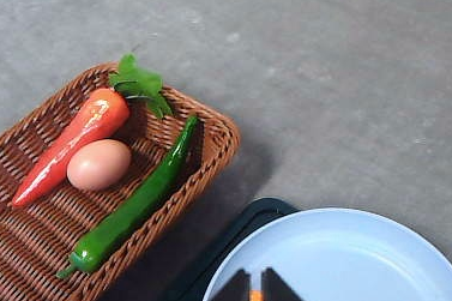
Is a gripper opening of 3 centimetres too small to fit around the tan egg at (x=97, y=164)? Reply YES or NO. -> YES
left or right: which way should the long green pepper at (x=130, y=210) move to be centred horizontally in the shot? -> Right
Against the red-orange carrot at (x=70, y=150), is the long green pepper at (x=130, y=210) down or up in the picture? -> Down
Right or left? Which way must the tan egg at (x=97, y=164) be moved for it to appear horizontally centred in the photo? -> Right
